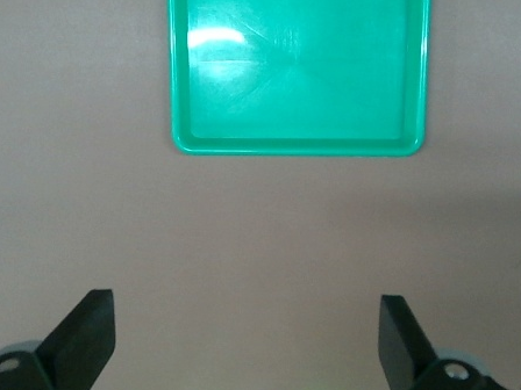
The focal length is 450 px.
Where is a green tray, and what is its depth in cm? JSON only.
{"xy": [299, 58], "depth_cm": 61.0}
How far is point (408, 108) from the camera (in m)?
0.603
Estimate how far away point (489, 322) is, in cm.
65.7
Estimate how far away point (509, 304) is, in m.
0.651
